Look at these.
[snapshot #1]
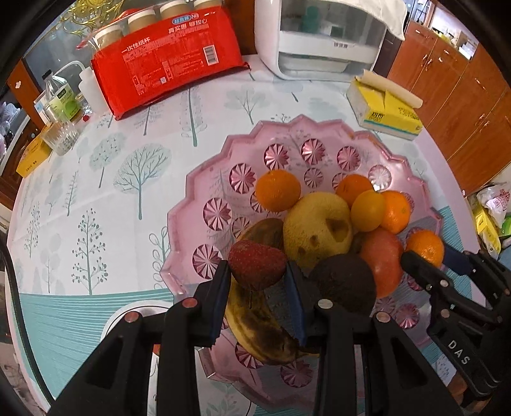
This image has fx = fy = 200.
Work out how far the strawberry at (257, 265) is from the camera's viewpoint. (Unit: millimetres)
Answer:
around 103 mm
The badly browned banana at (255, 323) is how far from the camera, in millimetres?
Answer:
around 121 mm
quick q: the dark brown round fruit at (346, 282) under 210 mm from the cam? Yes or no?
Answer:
yes
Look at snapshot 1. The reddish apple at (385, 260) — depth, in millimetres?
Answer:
around 135 mm
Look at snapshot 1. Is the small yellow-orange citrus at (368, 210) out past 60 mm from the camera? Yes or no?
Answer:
yes
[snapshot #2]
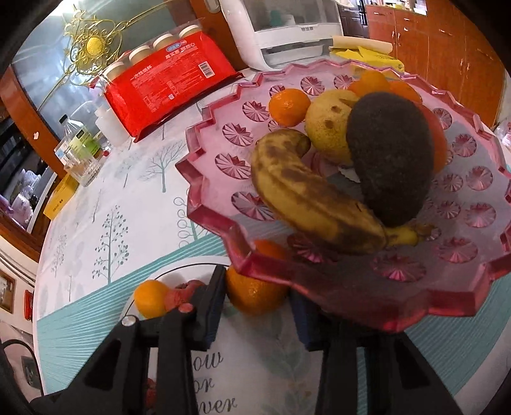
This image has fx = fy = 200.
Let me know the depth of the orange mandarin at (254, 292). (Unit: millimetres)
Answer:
around 101 mm
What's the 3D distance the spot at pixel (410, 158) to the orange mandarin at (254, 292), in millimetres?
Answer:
around 105 mm
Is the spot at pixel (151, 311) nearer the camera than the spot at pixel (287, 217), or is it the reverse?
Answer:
the spot at pixel (287, 217)
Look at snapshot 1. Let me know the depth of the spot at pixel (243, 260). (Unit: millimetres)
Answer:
around 104 mm
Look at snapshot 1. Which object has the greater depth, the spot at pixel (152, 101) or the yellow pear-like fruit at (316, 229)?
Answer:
the spot at pixel (152, 101)
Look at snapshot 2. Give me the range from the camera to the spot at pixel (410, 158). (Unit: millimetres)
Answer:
around 66 mm
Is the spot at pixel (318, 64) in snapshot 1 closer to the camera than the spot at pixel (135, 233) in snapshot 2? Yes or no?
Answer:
no
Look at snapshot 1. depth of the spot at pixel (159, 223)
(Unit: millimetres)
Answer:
around 215 mm
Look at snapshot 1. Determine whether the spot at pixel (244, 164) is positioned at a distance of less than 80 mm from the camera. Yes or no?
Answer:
no
